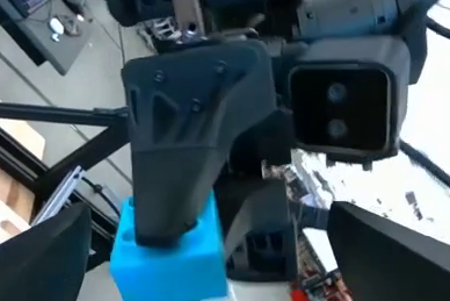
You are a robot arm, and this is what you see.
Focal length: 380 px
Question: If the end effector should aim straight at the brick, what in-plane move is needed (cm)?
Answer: You'd go 1.2 centimetres left and 0.7 centimetres down.

